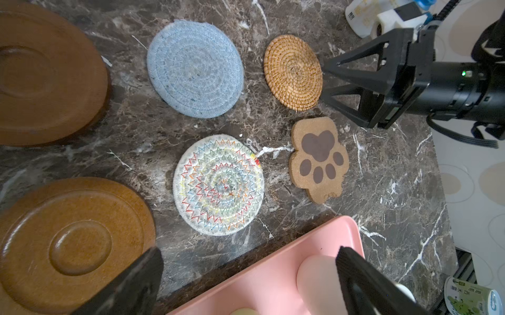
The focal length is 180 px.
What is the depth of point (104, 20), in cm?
17.2
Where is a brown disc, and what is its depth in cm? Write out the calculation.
Pixel: (53, 72)
Edge pixels: (53, 13), (53, 141)
Apparent size = 141 - 13 = 128 px
True size ≈ 10.1 cm
Depth = focal length · true size / apparent size = 180 · 10.1 / 128 = 14.2 cm
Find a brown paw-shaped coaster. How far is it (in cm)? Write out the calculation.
Pixel: (319, 158)
Edge pixels: (316, 118), (320, 203)
Apparent size = √((320 - 316)² + (203 - 118)²) = 85 px
True size ≈ 12.1 cm
Depth = focal length · true size / apparent size = 180 · 12.1 / 85 = 25.6 cm
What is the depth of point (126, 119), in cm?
17.3
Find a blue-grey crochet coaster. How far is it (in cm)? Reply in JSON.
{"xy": [195, 68], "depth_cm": 19.8}
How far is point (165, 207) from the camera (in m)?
0.182
